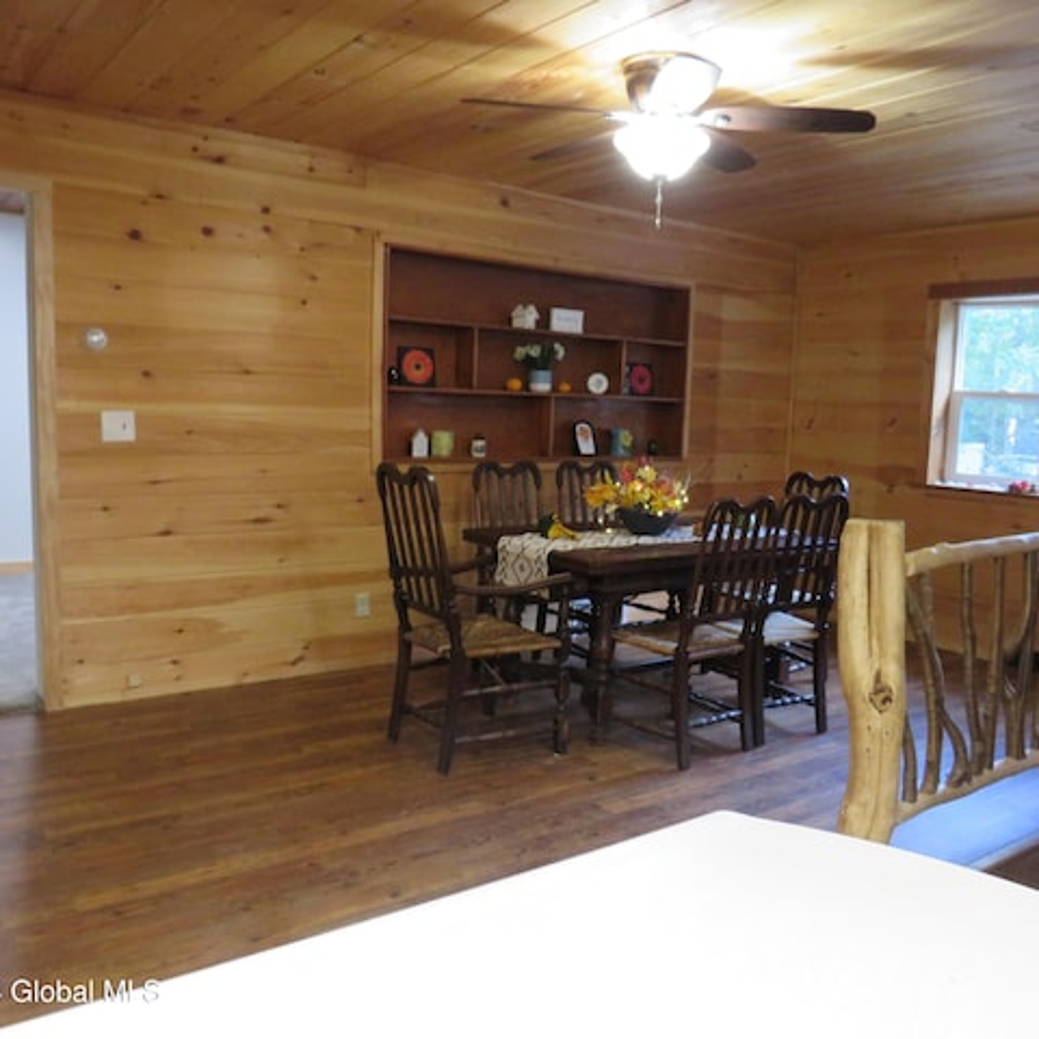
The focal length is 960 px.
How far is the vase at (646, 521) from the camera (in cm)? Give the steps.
Edge pixels: (615, 514), (676, 521)
True size ≈ 25.5 cm
Apparent size = √((676 − 615)² + (521 − 514)²) = 61 px
Depth = focal length × true size / apparent size = 960 × 25.5 / 61 = 401.3 cm
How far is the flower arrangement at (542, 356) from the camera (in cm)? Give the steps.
Edge pixels: (513, 359), (565, 355)
True size ≈ 27.8 cm
Apparent size = √((565 − 513)² + (359 − 355)²) = 52 px
Depth = focal length × true size / apparent size = 960 × 27.8 / 52 = 513.2 cm
